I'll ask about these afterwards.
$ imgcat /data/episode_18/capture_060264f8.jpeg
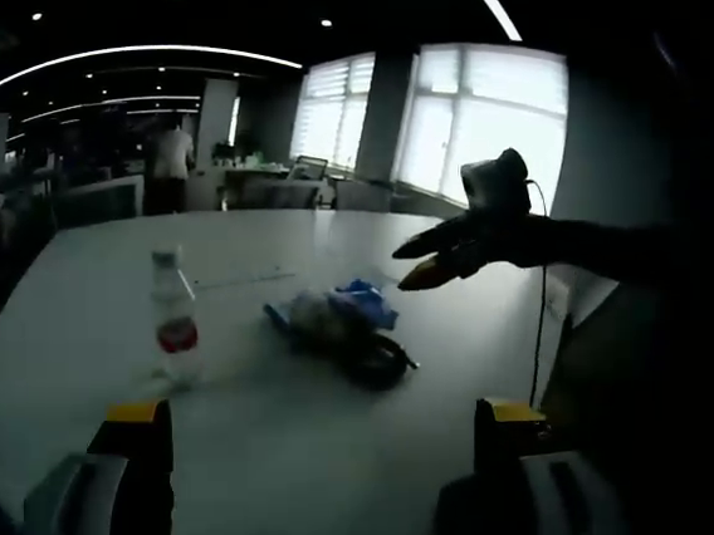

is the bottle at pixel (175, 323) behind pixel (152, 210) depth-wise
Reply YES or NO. NO
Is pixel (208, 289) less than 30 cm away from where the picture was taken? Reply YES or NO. NO
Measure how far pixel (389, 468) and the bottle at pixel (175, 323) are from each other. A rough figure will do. 27 cm
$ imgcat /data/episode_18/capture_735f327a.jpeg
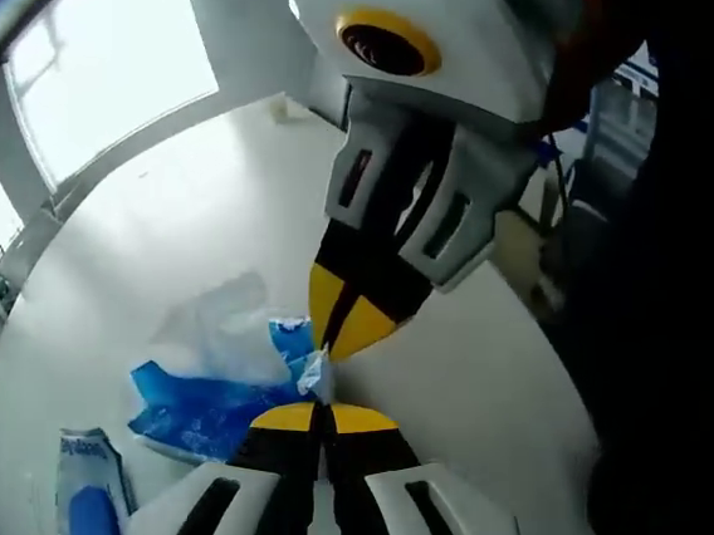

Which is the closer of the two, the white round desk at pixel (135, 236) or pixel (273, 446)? pixel (273, 446)
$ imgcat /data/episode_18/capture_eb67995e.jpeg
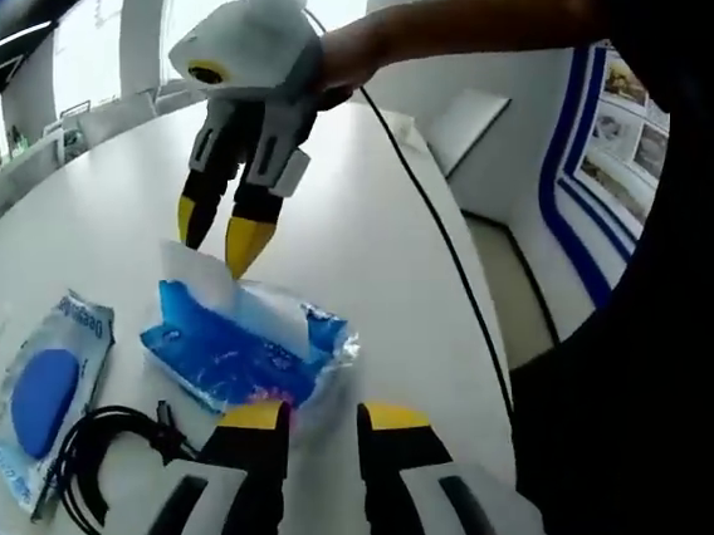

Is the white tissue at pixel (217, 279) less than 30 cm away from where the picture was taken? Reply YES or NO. YES
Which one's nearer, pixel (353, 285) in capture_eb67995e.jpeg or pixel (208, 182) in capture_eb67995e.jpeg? pixel (208, 182) in capture_eb67995e.jpeg
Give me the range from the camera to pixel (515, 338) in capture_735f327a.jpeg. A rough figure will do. 17 cm
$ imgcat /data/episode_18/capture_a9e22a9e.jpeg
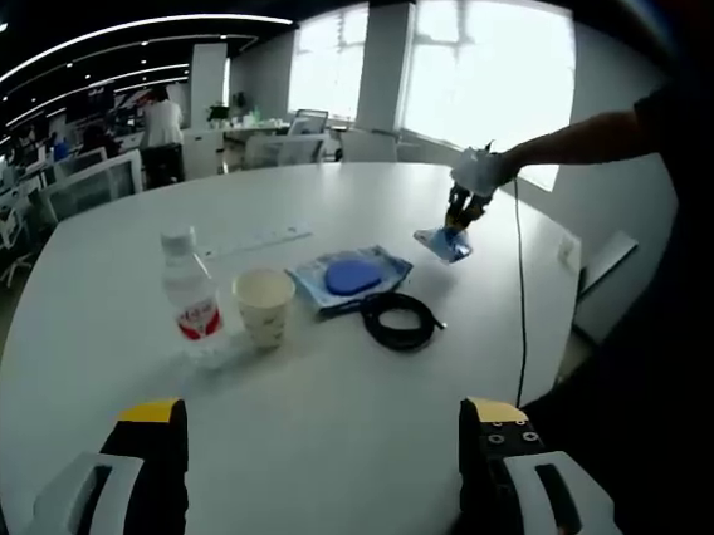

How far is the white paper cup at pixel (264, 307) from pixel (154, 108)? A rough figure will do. 291 cm
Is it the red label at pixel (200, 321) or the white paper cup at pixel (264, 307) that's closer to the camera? the red label
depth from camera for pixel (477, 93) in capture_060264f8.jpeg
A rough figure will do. 197 cm
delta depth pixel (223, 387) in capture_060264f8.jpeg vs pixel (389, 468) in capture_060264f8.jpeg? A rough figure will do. 5 cm
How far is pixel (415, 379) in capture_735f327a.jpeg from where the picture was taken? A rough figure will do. 16 cm
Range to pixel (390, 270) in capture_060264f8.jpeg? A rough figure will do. 68 cm
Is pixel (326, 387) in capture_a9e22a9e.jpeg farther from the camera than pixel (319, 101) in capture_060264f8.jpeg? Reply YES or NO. NO
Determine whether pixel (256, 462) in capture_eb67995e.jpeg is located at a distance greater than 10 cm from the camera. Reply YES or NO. NO
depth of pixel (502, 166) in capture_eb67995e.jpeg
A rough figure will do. 172 cm
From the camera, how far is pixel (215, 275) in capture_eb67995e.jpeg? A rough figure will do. 16 cm
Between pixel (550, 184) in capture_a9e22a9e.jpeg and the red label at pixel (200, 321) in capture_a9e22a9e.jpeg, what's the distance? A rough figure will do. 228 cm
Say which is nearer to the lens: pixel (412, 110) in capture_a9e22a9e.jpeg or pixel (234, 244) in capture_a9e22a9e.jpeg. pixel (234, 244) in capture_a9e22a9e.jpeg
